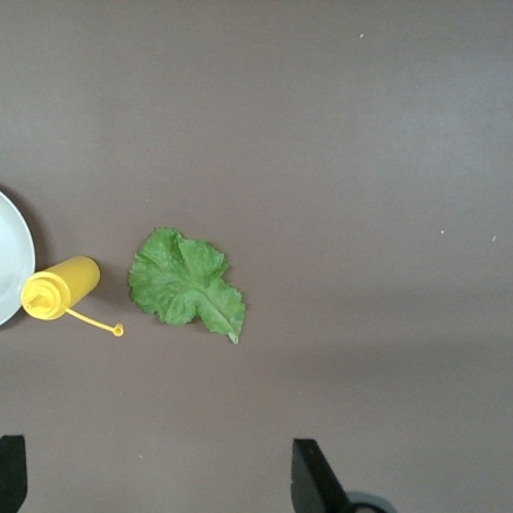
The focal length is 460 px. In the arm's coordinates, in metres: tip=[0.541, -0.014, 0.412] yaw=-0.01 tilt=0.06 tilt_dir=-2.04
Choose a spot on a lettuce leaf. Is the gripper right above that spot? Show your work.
Lettuce leaf: at (175, 278)
Spot straight below the gripper: (189, 277)
Error right in the picture ≈ -0.017 m
Error up in the picture ≈ -0.001 m
Picture right, in the arm's axes = (cos(yaw), sin(yaw)) = (cos(-0.01), sin(-0.01)) = (1.000, -0.010)
Picture up, in the arm's axes = (-sin(yaw), cos(yaw)) = (0.010, 1.000)
Move = error right * picture right + error up * picture up = -0.017 * (1.000, -0.010) + (-0.001) * (0.010, 1.000) = (-0.017, -0.001) m
New position = tip + move = (0.541, -0.014) + (-0.017, -0.001) = (0.524, -0.015) m
Distance to move = sqrt((-0.017)^2 + (-0.001)^2) = 0.017 m
Lined up (within 0.02 m)? 0.017 < 0.02, so yes
